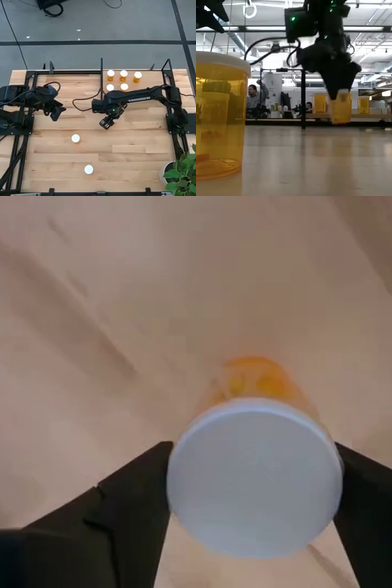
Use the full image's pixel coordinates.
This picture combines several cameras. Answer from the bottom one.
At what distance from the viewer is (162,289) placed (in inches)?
6.16

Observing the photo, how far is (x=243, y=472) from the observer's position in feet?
0.282

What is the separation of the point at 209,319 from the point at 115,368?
5.2 centimetres

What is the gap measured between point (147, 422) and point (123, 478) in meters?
0.108

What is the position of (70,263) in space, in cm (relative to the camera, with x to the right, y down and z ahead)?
(-5.4, -5.5, 15.5)

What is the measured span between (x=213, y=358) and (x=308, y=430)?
0.092 meters

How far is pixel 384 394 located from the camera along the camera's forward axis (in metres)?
0.169

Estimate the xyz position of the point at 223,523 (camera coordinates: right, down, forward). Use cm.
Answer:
(0.7, 3.4, 9.0)

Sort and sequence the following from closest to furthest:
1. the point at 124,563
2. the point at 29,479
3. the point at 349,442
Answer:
1. the point at 124,563
2. the point at 349,442
3. the point at 29,479

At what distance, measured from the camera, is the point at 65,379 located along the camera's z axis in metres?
0.179

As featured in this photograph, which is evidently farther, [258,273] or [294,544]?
[258,273]

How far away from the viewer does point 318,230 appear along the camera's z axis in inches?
5.57

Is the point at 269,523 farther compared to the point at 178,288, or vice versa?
the point at 178,288

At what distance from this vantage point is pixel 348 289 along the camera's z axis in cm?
15.0

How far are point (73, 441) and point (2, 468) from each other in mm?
48

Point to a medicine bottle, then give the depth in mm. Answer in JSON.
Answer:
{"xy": [253, 475], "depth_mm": 86}

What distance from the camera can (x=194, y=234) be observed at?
14.6cm

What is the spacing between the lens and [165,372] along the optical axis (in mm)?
173
